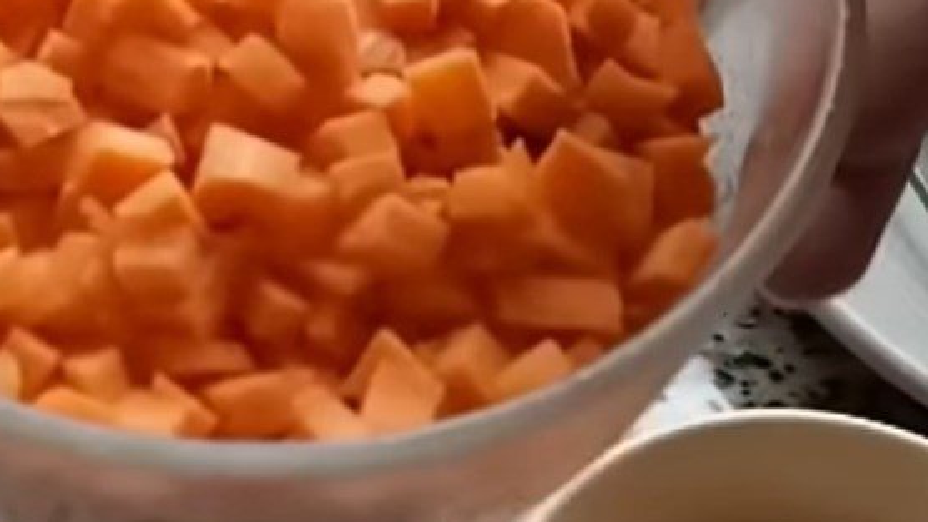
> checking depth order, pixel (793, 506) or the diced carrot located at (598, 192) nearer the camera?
The diced carrot located at (598, 192)
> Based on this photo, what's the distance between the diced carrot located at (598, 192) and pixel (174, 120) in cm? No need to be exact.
6 cm
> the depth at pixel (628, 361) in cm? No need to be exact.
47 cm
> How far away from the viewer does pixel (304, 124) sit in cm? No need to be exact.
49 cm
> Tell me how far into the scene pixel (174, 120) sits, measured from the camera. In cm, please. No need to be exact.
49 cm
